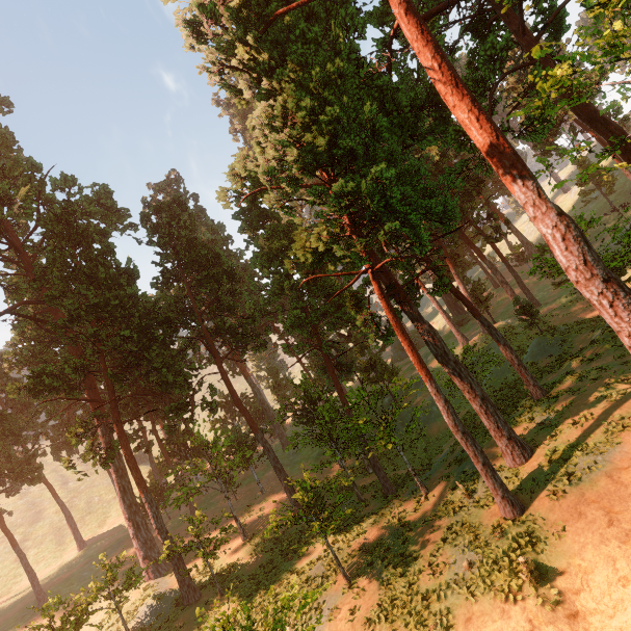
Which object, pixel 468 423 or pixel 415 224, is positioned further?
pixel 468 423

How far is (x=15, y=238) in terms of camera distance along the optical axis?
31.0 meters

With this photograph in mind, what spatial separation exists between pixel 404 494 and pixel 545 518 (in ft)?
35.5

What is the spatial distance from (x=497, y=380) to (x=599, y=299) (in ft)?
66.5

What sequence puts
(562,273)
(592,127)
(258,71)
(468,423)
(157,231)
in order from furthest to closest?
1. (157,231)
2. (468,423)
3. (562,273)
4. (592,127)
5. (258,71)

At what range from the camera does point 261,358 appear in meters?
72.2

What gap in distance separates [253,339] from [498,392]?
21460mm

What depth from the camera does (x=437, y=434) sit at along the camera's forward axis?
30491mm

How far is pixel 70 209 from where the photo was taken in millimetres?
26201

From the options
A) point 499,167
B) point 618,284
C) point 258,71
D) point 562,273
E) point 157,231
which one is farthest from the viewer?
point 157,231

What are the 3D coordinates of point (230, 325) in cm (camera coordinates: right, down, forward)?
(-762, 92, 2968)

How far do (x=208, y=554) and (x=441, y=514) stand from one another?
547 inches

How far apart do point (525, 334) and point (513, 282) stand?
2595 centimetres

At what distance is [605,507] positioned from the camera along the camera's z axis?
11.2 metres

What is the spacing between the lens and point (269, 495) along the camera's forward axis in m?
34.0

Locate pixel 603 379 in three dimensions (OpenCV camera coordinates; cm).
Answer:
(1470, 328, 1710)

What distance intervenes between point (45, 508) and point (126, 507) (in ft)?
158

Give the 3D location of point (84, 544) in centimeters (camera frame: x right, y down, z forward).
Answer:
(-3082, 3051, 4460)

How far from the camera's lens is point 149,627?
21.4m

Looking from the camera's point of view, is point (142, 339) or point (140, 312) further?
point (140, 312)

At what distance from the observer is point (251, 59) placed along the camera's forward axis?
15143 millimetres

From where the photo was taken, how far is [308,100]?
1231 cm

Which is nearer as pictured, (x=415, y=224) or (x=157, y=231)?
(x=415, y=224)
